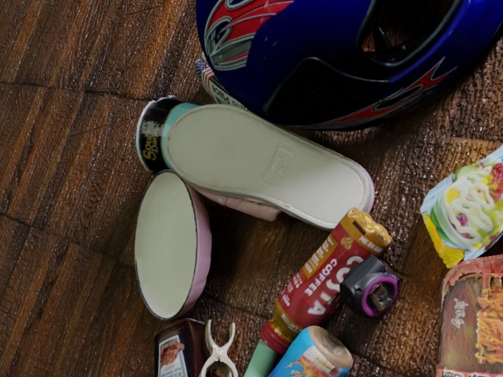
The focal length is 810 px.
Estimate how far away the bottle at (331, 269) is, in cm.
86.5
